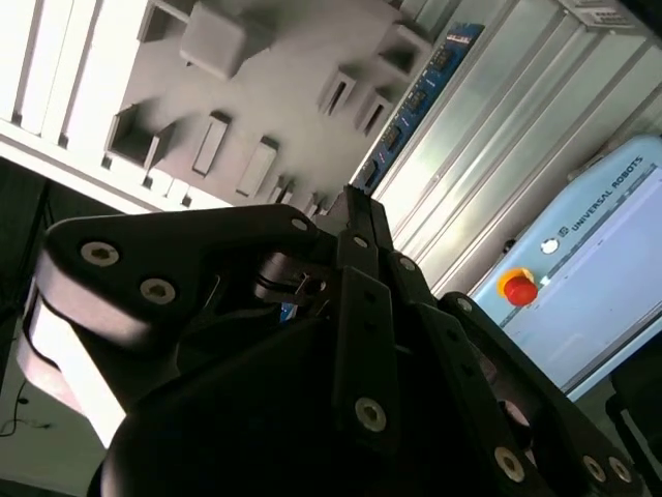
Input: Of the spot at pixel x=235, y=313 and the spot at pixel x=514, y=225, which is a longer way from the camera? Tell me briefly.
Output: The spot at pixel x=514, y=225 lies farther out.
Input: How far does the camera sit from the spot at pixel x=42, y=100? Tell me briefly.
Output: Roughly 35.3 cm from the viewpoint.
Input: Which is farther away in this picture, the spot at pixel x=655, y=353 or the spot at pixel x=66, y=163? Tell me briefly.
Output: My answer is the spot at pixel x=655, y=353.
Input: What's the depth of the spot at pixel x=498, y=290 in this frame? Tell me briefly.
Output: I'd estimate 40.9 cm.
Input: Estimate how far from the lens the spot at pixel x=548, y=138 is. Tell me briefly.
Output: Roughly 37.7 cm.
